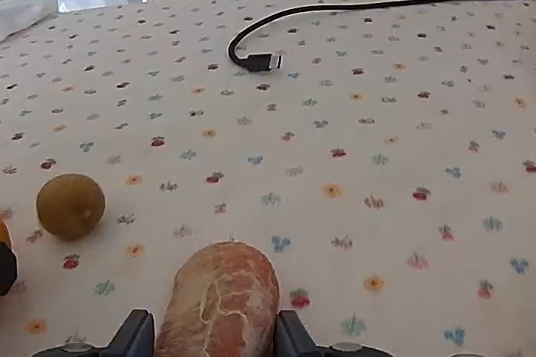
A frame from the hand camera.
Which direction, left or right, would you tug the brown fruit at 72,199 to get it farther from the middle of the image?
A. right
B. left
B. left
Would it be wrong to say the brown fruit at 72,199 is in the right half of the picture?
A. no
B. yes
B. yes
